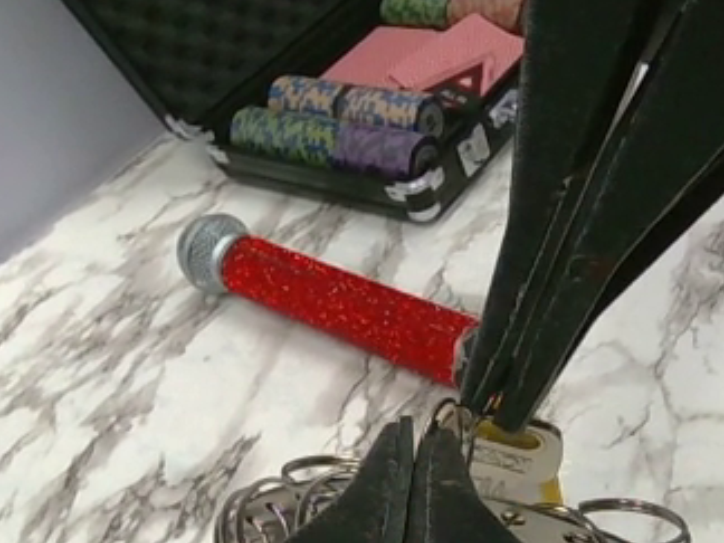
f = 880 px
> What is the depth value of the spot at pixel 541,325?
5.5 inches
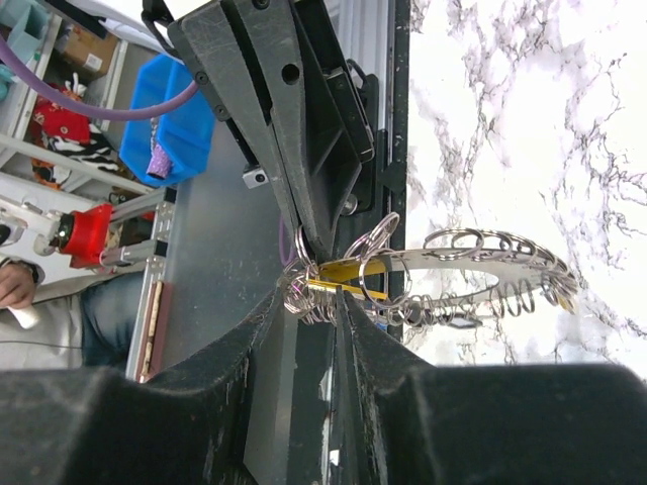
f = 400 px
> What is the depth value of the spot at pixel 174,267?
30.4 inches
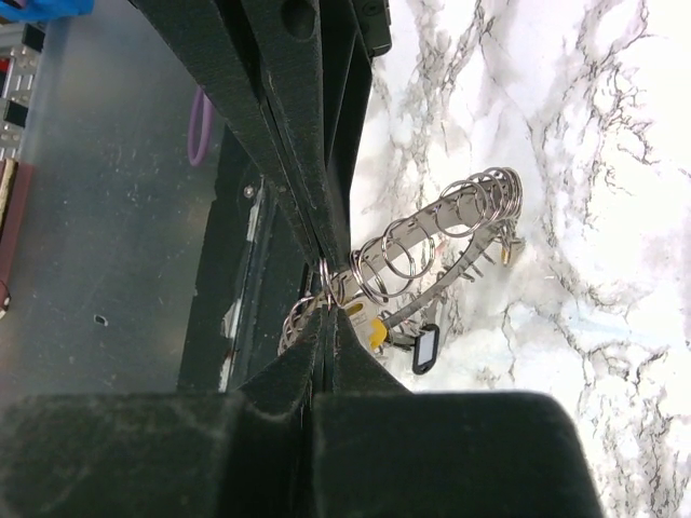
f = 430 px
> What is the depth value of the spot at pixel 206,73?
4.3 inches
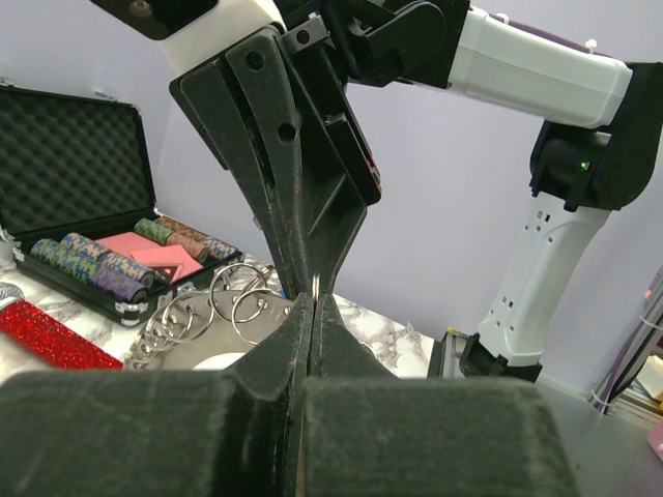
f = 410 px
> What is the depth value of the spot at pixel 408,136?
29.9 inches
